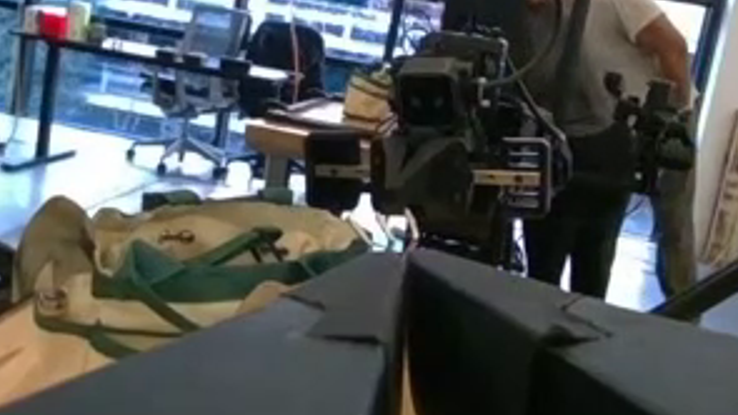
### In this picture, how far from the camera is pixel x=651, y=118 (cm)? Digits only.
207.3

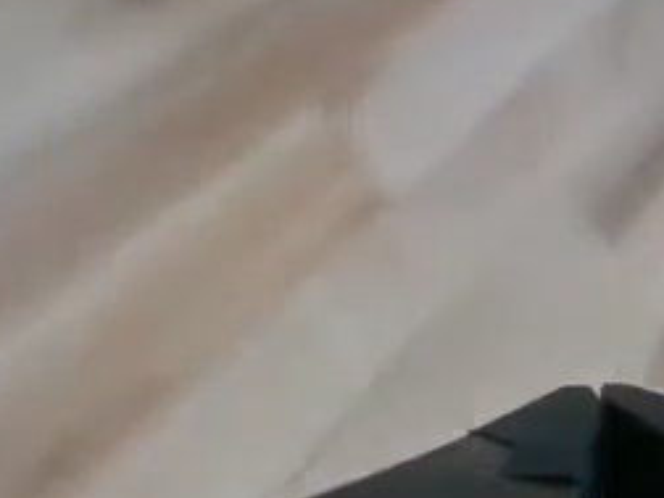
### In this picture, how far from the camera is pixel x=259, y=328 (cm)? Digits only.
28.6

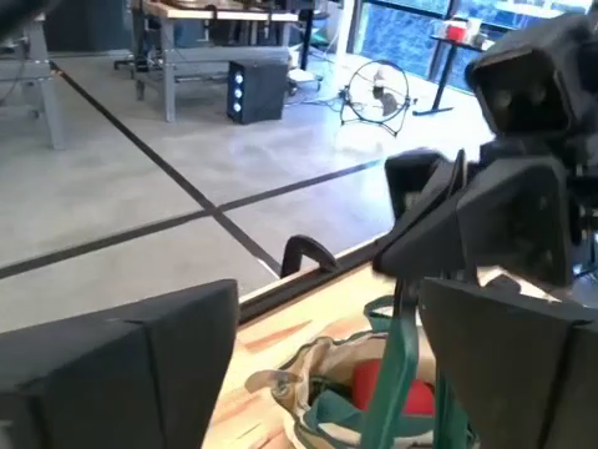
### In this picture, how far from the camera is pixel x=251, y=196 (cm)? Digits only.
249.1

